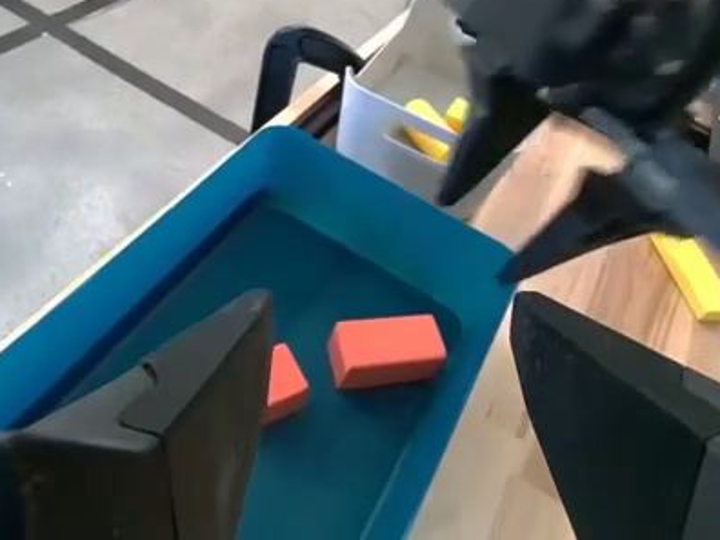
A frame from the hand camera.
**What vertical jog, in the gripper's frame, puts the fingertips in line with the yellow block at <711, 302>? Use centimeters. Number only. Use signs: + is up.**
-15.3

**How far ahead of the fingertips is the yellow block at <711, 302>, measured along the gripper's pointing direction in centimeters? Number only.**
29.5

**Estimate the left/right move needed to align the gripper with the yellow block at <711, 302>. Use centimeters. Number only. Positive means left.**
-26.0

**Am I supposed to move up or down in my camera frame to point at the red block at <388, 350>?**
down

